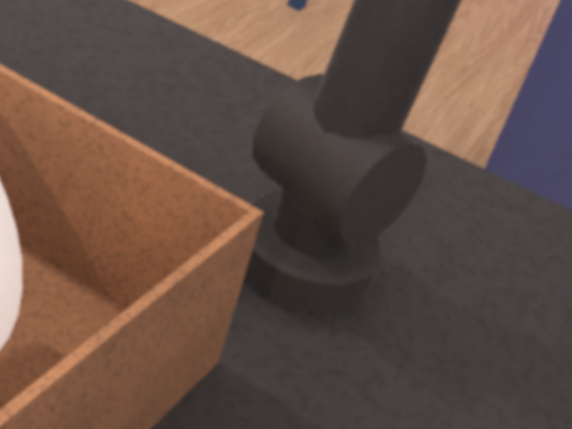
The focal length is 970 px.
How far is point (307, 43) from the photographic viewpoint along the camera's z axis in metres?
2.874

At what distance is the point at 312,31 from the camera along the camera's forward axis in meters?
2.947

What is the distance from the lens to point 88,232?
0.615 metres

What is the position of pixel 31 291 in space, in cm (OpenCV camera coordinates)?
(-15.8, 4.8, 62.1)

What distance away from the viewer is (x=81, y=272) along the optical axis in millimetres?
634

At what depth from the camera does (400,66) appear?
589 millimetres

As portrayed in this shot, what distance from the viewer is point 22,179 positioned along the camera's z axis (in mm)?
624

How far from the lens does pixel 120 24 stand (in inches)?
36.83

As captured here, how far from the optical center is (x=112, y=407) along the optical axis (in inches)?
19.27

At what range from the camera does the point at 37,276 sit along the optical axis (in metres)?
0.633
